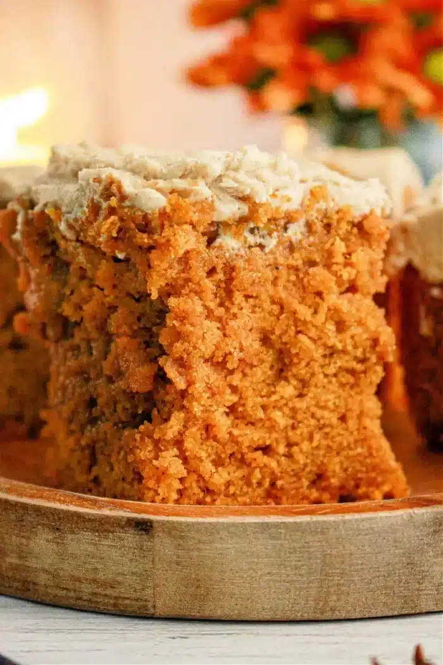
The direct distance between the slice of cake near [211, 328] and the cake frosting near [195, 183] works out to 2.6 cm.
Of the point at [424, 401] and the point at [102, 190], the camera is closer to the point at [102, 190].
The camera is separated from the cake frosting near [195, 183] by 21.0 cm.
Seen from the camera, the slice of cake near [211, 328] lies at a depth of 21.5 cm.
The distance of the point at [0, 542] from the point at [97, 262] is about 5.3 cm.
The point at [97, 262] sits 22.1 cm from the camera.
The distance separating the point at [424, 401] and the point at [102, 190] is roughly 9.2 cm.
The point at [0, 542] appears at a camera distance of 20.7 cm.
